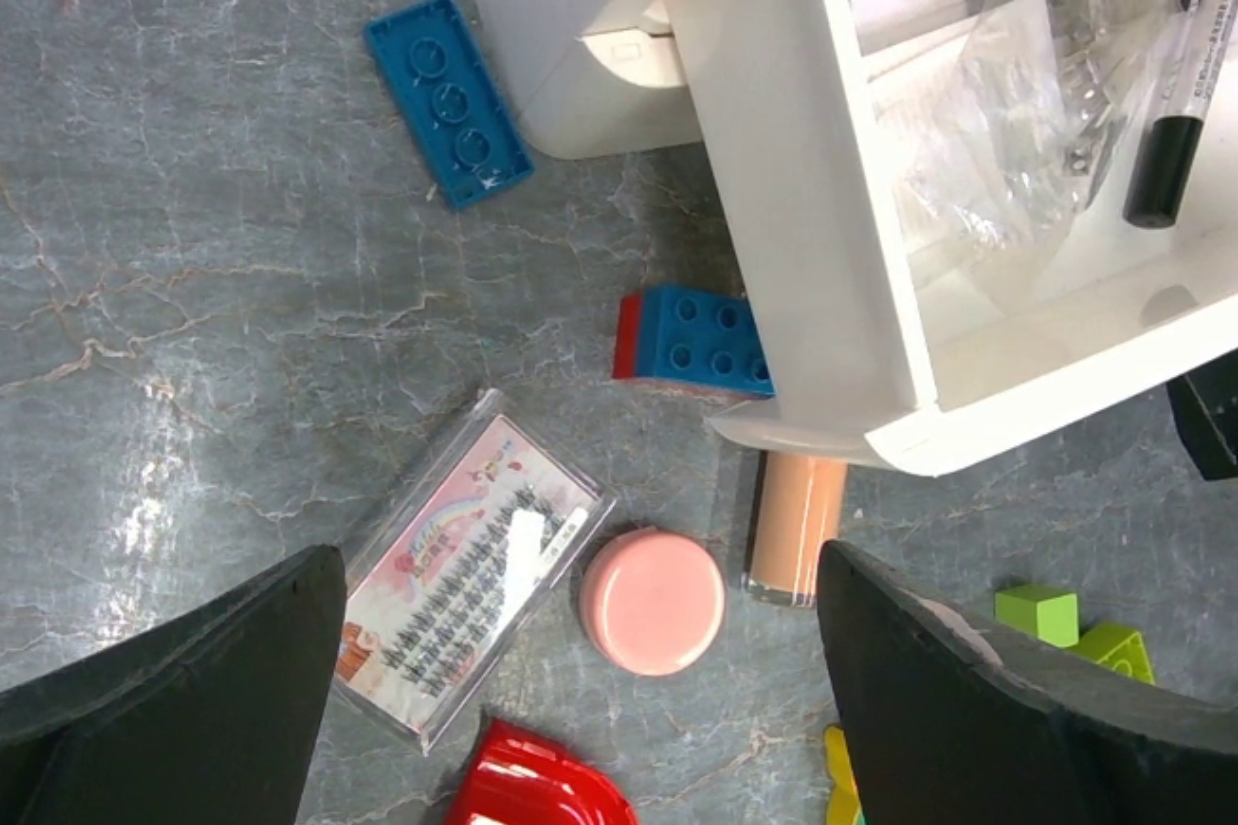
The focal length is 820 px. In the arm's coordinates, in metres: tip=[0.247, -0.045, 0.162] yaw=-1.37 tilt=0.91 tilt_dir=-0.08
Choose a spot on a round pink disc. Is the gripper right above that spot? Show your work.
Round pink disc: at (655, 586)
Spot straight below the gripper: (436, 501)
Offset right in the image ≈ 0.079 m
Offset up in the image ≈ -0.034 m
Image right, in the arm's axes = (cos(yaw), sin(yaw)) = (cos(-1.37), sin(-1.37)) = (0.199, -0.980)
Image up, in the arm's axes = (-sin(yaw), cos(yaw)) = (0.980, 0.199)
Move = offset right · image right + offset up · image up = 0.079 · (0.199, -0.980) + (-0.034) · (0.980, 0.199) = (-0.018, -0.084) m
Target = tip + move = (0.247, -0.045) + (-0.018, -0.084) = (0.229, -0.129) m
Length of the move = √((-0.018)² + (-0.084)²) = 0.086 m
Lined up (within 0.02 m)? 0.086 ≥ 0.02, so no
